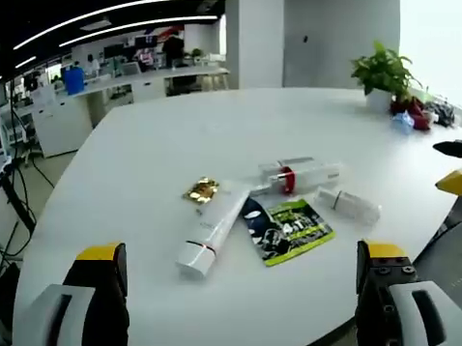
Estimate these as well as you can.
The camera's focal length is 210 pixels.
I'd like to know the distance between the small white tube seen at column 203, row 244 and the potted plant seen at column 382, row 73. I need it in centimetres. approximately 101.9 cm
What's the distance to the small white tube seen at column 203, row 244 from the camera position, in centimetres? approximately 23.6 cm
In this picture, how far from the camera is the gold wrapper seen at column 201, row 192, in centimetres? approximately 36.5 cm
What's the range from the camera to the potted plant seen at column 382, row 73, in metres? approximately 0.728 m
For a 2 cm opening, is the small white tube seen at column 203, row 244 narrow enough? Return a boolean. false
